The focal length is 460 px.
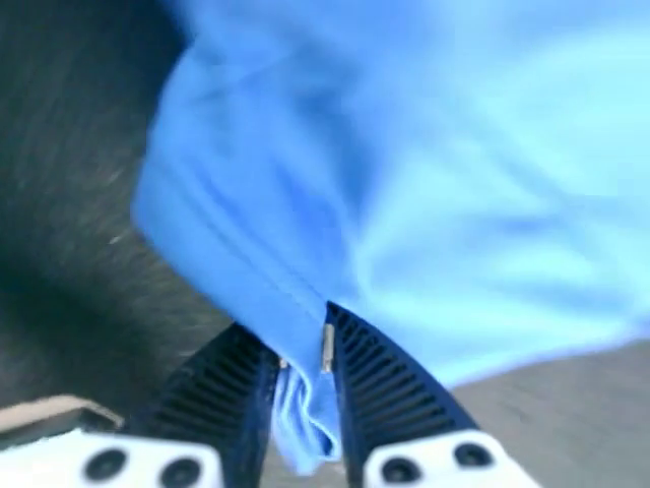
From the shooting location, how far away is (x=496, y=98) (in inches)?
5.24

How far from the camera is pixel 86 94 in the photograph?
138 millimetres

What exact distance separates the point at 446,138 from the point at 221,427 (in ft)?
0.33

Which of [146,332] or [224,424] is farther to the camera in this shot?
[146,332]

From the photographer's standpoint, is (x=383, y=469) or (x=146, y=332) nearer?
(x=383, y=469)

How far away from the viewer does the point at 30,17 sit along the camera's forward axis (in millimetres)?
129

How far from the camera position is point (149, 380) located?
0.18 meters

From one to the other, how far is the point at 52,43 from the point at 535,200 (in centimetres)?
15.1

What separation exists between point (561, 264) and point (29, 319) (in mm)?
186

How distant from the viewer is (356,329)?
11.3cm

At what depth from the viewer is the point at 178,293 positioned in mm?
165

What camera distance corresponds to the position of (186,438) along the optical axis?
0.265 ft

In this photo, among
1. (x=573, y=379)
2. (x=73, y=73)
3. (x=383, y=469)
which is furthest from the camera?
(x=573, y=379)

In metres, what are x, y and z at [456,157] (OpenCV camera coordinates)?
(0.042, -0.025, 0.141)

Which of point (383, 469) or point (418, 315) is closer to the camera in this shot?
point (383, 469)

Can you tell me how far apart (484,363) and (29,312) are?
0.535 ft

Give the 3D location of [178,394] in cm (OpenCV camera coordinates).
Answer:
(-2.8, 3.0, 9.0)

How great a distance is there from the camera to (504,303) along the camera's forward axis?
156 mm

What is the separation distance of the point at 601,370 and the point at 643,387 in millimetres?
21

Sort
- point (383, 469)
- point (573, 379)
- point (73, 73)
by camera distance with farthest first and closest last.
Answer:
point (573, 379), point (73, 73), point (383, 469)

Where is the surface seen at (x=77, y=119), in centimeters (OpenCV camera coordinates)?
(-7.3, -3.6, 14.0)

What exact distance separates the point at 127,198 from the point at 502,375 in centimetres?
15.1

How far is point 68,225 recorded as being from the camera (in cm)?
15.4
